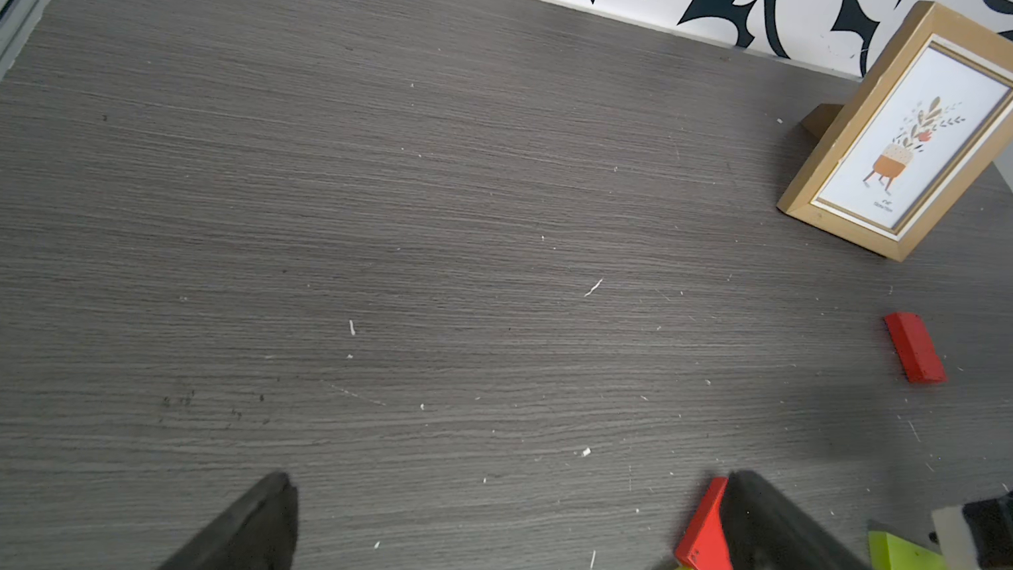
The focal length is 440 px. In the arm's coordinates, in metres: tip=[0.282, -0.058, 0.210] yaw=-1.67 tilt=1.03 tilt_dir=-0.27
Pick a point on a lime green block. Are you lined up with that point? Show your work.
Lime green block: pixel (911, 567)
Where the gripper would land if lowered vertically: (411, 520)
Error right in the picture ≈ 0.349 m
Error up in the picture ≈ -0.027 m
Picture right, in the arm's axes = (cos(yaw), sin(yaw)) = (cos(-1.67), sin(-1.67)) = (-0.099, -0.995)
Picture up, in the arm's axes = (-sin(yaw), cos(yaw)) = (0.995, -0.099)
Move = error right × picture right + error up × picture up = 0.349 × (-0.099, -0.995) + (-0.027) × (0.995, -0.099) = (-0.061, -0.345) m
Target = tip + move = (0.282, -0.058) + (-0.061, -0.345) = (0.221, -0.403) m
Length of the move = √((-0.061)² + (-0.345)²) = 0.350 m
Lined up (within 0.02 m)? 0.350 ≥ 0.02, so no
